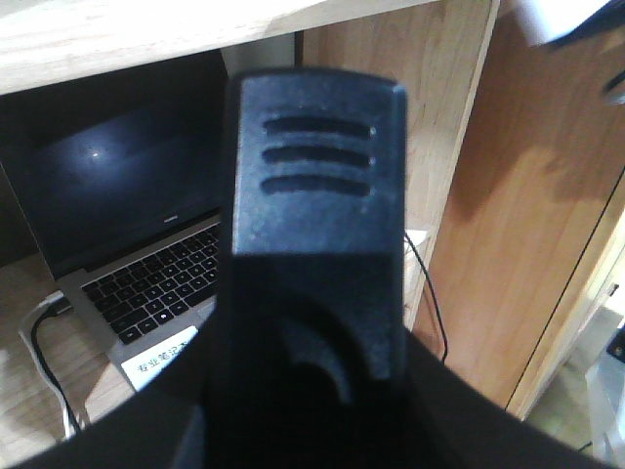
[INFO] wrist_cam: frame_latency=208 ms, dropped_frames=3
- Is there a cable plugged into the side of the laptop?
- Yes, a cable is plugged into the laptop's side.
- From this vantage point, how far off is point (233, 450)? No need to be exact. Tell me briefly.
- Depth: 81 mm.
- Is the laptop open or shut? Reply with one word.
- Open
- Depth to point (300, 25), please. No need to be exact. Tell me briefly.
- It's 356 mm away.
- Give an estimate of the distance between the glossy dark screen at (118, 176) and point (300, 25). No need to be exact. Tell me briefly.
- Around 341 mm.
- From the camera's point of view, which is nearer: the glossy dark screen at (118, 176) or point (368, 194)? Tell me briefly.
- The nearer one is point (368, 194).
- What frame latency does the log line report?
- The log line reports a frame latency of 208 ms.
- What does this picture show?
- A dark gripper part with three slots fills the middle of the view, in front of a silver laptop with a black keyboard sitting in a wooden shelf unit.
